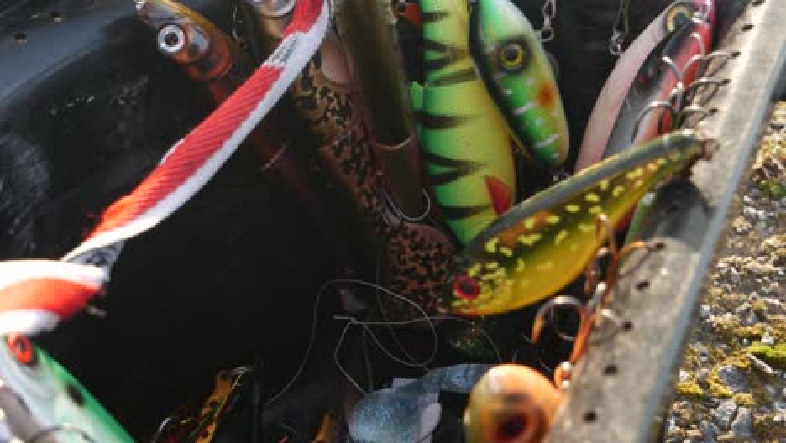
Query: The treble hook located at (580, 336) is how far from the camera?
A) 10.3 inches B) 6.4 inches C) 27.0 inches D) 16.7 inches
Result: D) 16.7 inches
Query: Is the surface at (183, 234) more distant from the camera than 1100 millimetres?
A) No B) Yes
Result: A) No
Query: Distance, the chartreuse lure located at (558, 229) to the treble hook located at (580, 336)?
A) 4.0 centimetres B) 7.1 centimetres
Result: B) 7.1 centimetres
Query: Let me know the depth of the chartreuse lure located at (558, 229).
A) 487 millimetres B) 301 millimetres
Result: A) 487 millimetres
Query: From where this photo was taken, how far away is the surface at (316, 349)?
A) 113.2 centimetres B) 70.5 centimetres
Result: B) 70.5 centimetres
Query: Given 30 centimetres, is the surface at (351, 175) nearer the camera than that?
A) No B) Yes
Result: A) No
